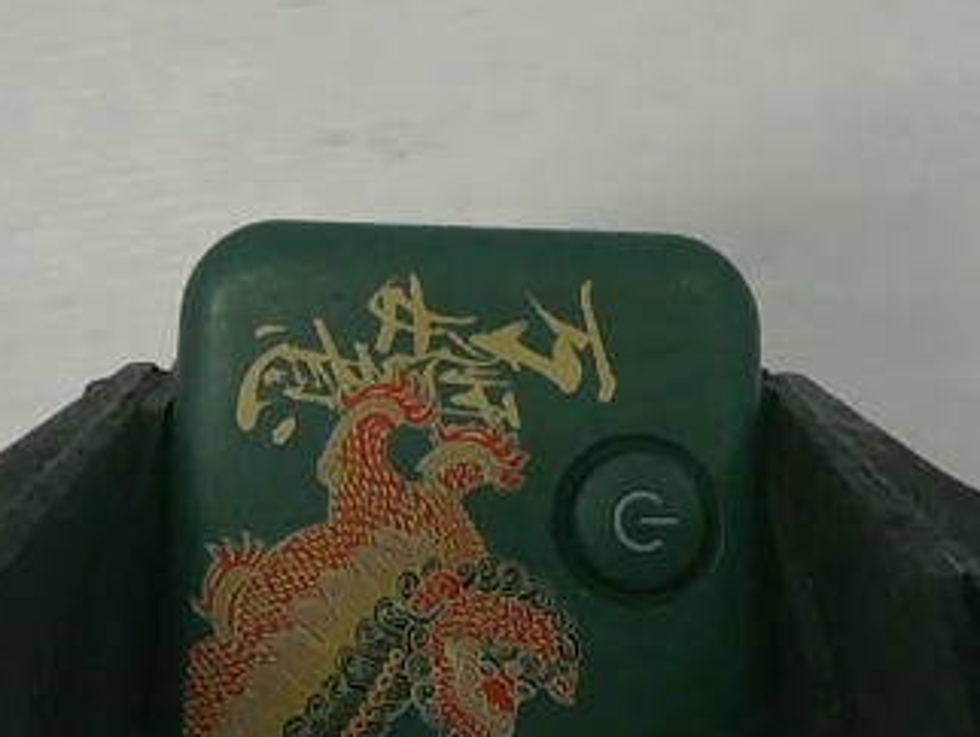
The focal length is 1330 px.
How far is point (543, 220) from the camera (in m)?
0.274
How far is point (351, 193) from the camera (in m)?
0.280
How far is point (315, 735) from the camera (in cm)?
11.4
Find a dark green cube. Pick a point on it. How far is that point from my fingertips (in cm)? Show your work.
Where the fingertips would meet: at (459, 391), depth ≈ 14.9 cm
Dark green cube: at (464, 580), depth ≈ 11.7 cm
Forward = object depth - fingertip depth = 11.7 - 14.9 = -3.2 cm
Right of the fingertips ≈ 0.1 cm
Down from the fingertips ≈ 1.3 cm
Distance = sqrt(forward^2 + right^2 + down^2) = sqrt((-3.2)^2 + 0.1^2 + 1.3^2) = 3.5 cm
